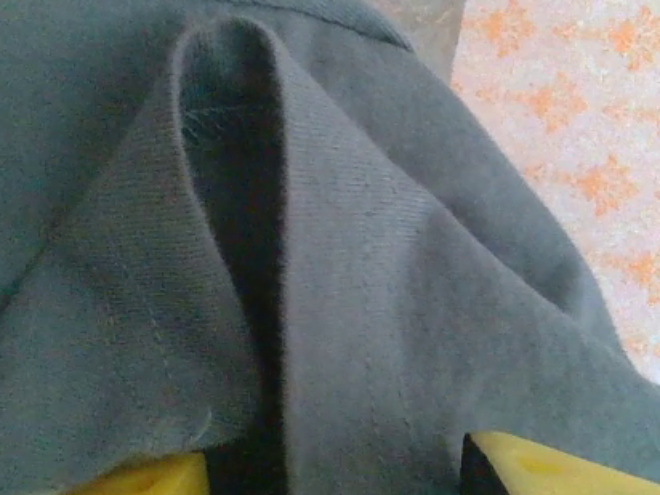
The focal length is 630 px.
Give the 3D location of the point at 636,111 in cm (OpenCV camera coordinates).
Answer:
(29.1, -12.9, 59.3)

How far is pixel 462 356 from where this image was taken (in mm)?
93

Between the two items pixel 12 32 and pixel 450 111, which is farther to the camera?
pixel 450 111

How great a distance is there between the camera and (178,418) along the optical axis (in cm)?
7.5

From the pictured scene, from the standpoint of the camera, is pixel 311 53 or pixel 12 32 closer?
pixel 12 32

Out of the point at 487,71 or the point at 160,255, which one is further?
the point at 487,71

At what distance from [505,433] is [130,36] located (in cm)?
7.9

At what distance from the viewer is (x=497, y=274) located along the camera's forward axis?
0.321 ft

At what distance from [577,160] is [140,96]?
599 millimetres

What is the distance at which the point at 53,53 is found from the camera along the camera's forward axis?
0.079m

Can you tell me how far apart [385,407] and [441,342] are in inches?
0.53

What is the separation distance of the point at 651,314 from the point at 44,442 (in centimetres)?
62.8

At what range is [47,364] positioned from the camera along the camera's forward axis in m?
0.069

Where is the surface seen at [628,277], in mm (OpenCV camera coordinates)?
(286, 29, 603)

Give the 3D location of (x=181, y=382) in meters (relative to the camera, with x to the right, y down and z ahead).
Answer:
(-0.018, 0.016, 0.076)

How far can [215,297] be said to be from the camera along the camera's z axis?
7.7 cm

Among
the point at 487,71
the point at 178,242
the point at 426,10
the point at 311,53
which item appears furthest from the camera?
the point at 487,71

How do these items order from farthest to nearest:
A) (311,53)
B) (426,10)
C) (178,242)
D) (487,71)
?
(487,71), (426,10), (311,53), (178,242)

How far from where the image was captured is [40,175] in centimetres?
7.7

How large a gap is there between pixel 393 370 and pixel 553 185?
585 mm

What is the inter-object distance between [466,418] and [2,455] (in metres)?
0.061

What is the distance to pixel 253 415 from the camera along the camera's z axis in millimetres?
80

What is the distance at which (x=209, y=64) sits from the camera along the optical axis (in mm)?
82
